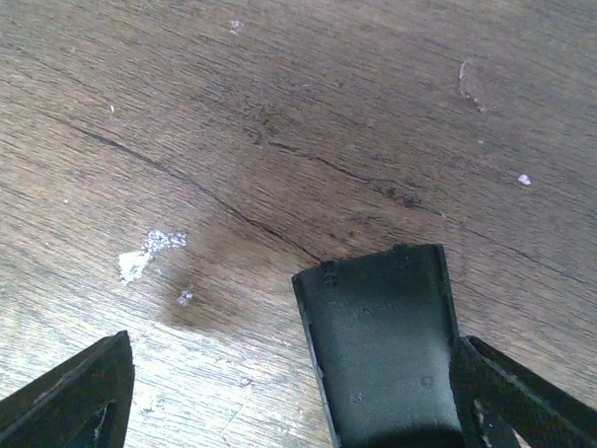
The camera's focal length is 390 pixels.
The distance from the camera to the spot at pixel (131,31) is 101mm.
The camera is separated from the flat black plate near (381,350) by 98mm.
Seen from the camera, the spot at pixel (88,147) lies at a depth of 106mm.
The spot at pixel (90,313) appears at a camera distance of 114mm.
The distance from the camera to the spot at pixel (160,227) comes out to 109mm.
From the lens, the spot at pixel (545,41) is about 97mm away.
